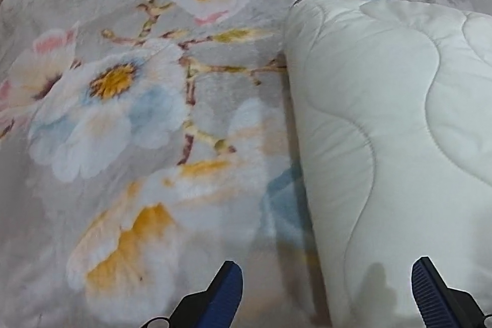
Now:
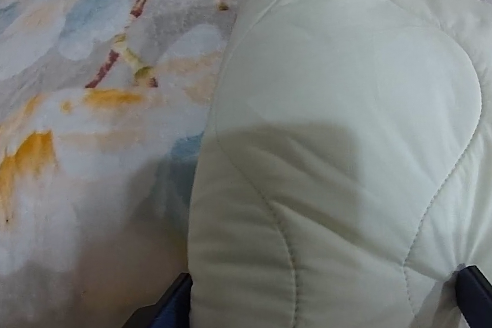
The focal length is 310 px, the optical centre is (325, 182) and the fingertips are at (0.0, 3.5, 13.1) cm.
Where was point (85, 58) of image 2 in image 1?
[166, 144]
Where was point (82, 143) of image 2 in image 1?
[193, 204]
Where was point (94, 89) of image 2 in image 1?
[186, 164]
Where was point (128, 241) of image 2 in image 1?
[255, 260]
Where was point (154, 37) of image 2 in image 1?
[216, 117]
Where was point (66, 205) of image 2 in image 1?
[196, 251]
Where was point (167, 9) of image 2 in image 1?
[215, 94]
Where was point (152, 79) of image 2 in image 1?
[230, 147]
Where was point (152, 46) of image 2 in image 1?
[217, 123]
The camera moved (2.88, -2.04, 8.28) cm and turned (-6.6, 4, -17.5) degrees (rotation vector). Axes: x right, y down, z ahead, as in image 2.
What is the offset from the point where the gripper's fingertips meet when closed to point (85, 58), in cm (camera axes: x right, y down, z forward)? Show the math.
In image 1: (166, 144)
Lens distortion: too large to triangulate
Depth ≈ 16.0 cm
Right of the camera ≈ -17.4 cm
Down from the camera ≈ -9.1 cm
Offset = (right, down, depth) - fingertips = (-17.4, -9.1, 16.0) - (0.0, 3.5, 13.1) = (-17.4, -12.6, 2.9) cm
Between the fingers? no
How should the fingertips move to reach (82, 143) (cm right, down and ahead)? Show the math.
In image 1: (193, 204)
Lens distortion: too large to triangulate
Depth ≈ 14.7 cm
Right of the camera ≈ -15.0 cm
Down from the camera ≈ -2.4 cm
Offset = (right, down, depth) - fingertips = (-15.0, -2.4, 14.7) - (0.0, 3.5, 13.1) = (-15.0, -5.9, 1.6) cm
Between the fingers? no
